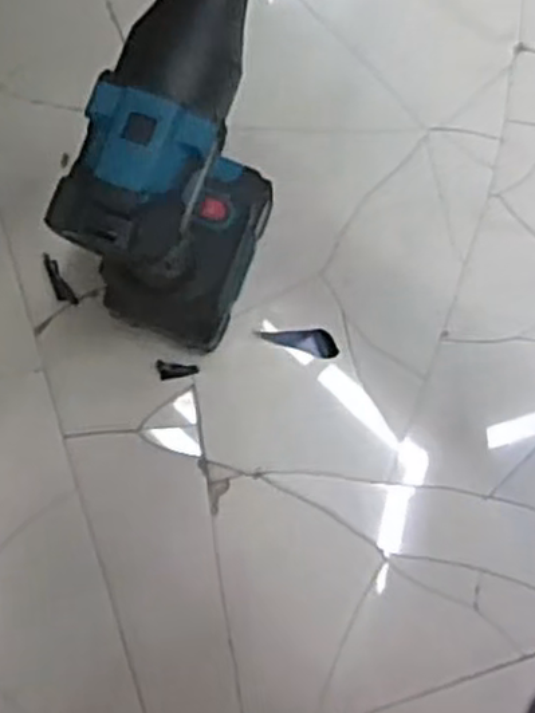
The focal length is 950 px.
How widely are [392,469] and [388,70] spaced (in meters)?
0.28

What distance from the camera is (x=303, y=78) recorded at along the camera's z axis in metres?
0.67

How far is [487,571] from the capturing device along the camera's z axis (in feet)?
2.06

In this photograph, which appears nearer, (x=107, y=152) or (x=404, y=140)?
(x=107, y=152)

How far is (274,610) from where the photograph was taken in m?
0.62

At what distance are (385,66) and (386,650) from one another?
0.40 metres

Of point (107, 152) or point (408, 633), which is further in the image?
point (408, 633)

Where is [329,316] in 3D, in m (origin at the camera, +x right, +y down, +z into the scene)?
(0.042, -0.027, 0.651)

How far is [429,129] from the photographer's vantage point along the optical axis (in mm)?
666

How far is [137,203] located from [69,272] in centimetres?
26.7

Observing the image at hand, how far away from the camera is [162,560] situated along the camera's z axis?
629mm

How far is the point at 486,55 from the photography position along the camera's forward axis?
681 mm

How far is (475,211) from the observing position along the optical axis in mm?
657

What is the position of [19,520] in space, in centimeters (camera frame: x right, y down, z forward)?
(-16.3, 10.8, 63.5)

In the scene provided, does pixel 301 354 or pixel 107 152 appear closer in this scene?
pixel 107 152

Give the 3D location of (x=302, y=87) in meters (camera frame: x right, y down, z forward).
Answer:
(0.025, -0.189, 0.668)

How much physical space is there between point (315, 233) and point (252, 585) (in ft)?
0.79

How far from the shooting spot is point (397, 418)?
25.19 inches

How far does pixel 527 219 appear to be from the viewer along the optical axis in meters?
0.66

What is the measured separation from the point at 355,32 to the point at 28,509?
0.40 metres

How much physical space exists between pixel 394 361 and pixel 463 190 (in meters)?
0.13
